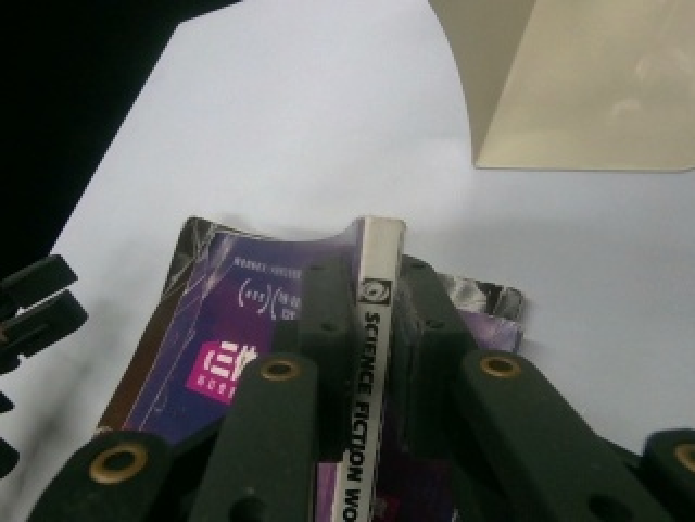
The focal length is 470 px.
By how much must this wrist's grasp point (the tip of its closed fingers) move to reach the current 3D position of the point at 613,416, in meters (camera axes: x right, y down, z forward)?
(0.081, 0.042, 0.039)

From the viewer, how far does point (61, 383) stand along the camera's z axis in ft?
1.130

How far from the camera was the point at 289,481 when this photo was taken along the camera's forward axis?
0.049 meters

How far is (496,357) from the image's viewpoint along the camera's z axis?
0.075 m

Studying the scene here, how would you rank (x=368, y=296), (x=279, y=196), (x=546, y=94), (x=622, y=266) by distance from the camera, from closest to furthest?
1. (x=368, y=296)
2. (x=622, y=266)
3. (x=546, y=94)
4. (x=279, y=196)

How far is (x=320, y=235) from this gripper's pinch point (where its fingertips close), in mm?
148

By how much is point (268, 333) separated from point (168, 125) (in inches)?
11.85

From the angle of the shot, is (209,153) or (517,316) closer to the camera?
(517,316)

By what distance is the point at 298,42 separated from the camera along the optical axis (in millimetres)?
364

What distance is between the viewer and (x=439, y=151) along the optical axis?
0.779ft

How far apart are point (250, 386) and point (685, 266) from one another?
0.509 ft

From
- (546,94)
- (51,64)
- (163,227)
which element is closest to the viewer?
(546,94)

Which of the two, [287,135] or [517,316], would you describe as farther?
[287,135]

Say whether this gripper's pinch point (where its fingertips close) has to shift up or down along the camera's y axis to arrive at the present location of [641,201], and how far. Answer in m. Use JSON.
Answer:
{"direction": "up", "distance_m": 0.028}

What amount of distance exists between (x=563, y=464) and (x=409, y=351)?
3.2 cm

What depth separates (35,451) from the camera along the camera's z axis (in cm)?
32.4

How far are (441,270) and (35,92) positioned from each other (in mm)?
1235

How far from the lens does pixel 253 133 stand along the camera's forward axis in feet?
1.129

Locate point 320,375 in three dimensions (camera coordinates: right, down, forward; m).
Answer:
(-0.005, 0.019, 0.077)

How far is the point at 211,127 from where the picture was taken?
1.262ft

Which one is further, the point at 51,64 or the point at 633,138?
the point at 51,64

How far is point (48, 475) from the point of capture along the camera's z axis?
304 millimetres

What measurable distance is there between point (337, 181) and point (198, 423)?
147 millimetres

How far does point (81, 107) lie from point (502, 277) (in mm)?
1288

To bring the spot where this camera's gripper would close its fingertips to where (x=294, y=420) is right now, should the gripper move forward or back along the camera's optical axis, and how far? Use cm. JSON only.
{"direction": "back", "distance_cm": 5.3}

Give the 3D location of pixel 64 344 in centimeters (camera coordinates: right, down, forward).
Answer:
(-22.9, 6.8, 36.7)

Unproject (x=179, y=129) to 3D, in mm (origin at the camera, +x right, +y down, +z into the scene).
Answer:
(-152, -119, 418)
